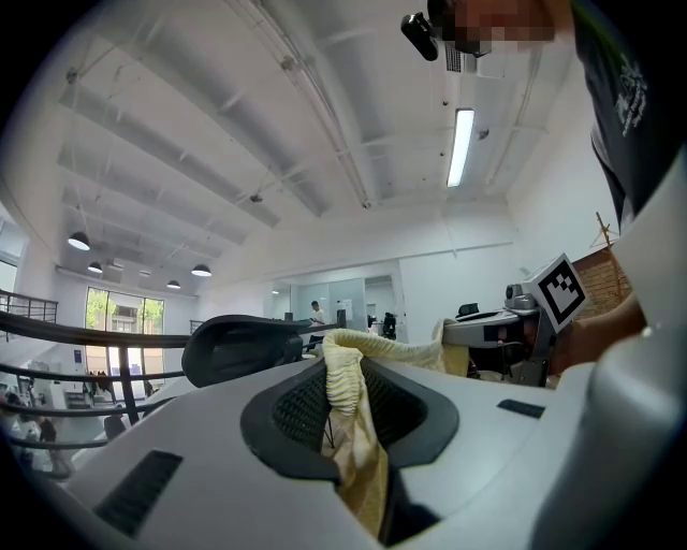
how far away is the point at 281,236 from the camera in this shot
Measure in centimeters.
430.7

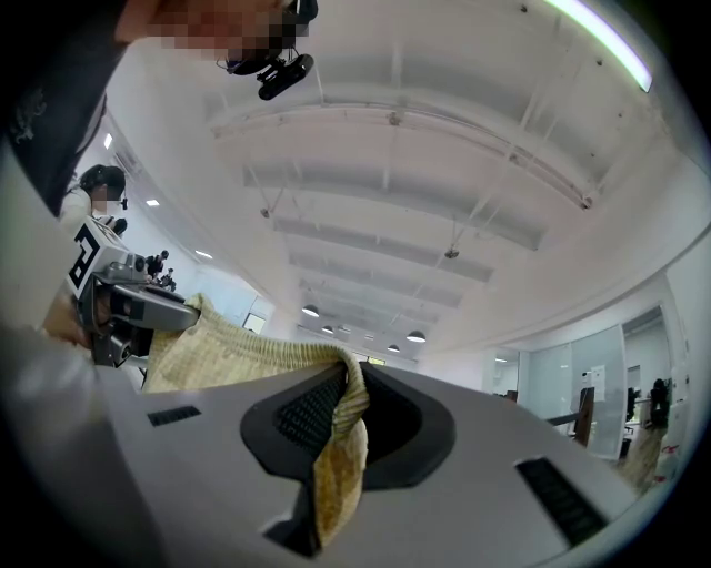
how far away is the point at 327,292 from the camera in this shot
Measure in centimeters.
637.2

